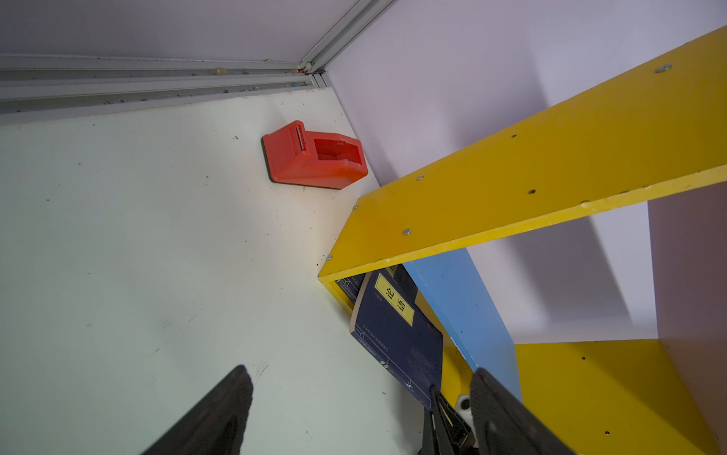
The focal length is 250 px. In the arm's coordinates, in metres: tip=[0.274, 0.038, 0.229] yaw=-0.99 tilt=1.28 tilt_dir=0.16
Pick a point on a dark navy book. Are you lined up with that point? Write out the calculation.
Dark navy book: pixel (397, 327)
Where the gripper would land if it went straight down: (143, 398)
Error right in the image ≈ 0.255 m
Error up in the image ≈ 0.091 m
Image right, in the arm's axes = (cos(yaw), sin(yaw)) = (cos(-0.99), sin(-0.99)) = (0.549, -0.836)
Image up, in the arm's axes = (-sin(yaw), cos(yaw)) = (0.836, 0.549)
Move = error right × image right + error up × image up = 0.255 × (0.549, -0.836) + 0.091 × (0.836, 0.549) = (0.216, -0.163) m
New position = tip + move = (0.274, 0.038) + (0.216, -0.163) = (0.490, -0.125) m
Distance to move = √(0.216² + (-0.163)²) = 0.271 m
Lined up (within 0.02 m)? 0.271 ≥ 0.02, so no
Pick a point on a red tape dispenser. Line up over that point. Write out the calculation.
Red tape dispenser: pixel (315, 156)
Where the gripper would land if it went straight down: (143, 398)
Error right in the image ≈ 0.068 m
Error up in the image ≈ 0.269 m
Image right, in the arm's axes = (cos(yaw), sin(yaw)) = (cos(-0.99), sin(-0.99)) = (0.549, -0.836)
Image up, in the arm's axes = (-sin(yaw), cos(yaw)) = (0.836, 0.549)
Move = error right × image right + error up × image up = 0.068 × (0.549, -0.836) + 0.269 × (0.836, 0.549) = (0.262, 0.091) m
New position = tip + move = (0.274, 0.038) + (0.262, 0.091) = (0.536, 0.129) m
Distance to move = √(0.262² + 0.091²) = 0.277 m
Lined up before moving (within 0.02 m)? 0.277 ≥ 0.02, so no
